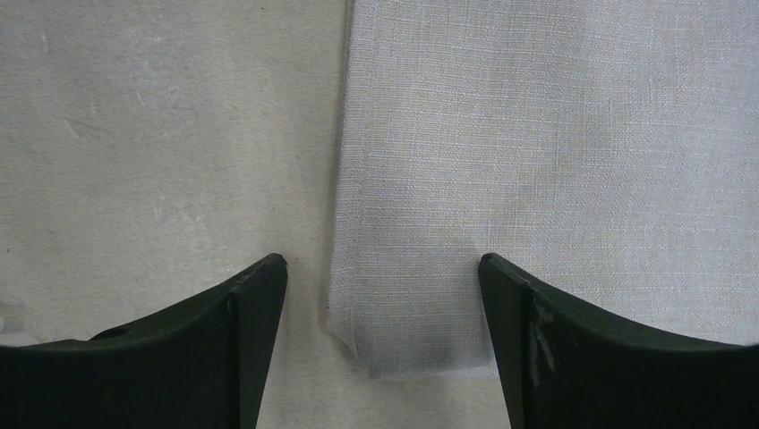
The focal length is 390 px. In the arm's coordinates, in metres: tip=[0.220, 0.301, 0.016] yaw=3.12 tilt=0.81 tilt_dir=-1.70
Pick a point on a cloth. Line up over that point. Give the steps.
Cloth: at (549, 134)
Where the gripper would land: (380, 256)
Offset right in the image ≈ 0.071 m
Offset up in the image ≈ 0.050 m
Image right, in the arm's axes = (cos(yaw), sin(yaw)) = (cos(3.12), sin(3.12)) = (-1.000, 0.022)
Image up, in the arm's axes = (-sin(yaw), cos(yaw)) = (-0.022, -1.000)
Move = offset right × image right + offset up × image up = 0.071 × (-1.000, 0.022) + 0.050 × (-0.022, -1.000) = (-0.072, -0.048) m
Goal = tip + move = (0.220, 0.301) + (-0.072, -0.048) = (0.148, 0.253) m
Length of the move = √((-0.072)² + (-0.048)²) = 0.087 m
Lined up to begin with (within 0.02 m)? 0.087 ≥ 0.02, so no
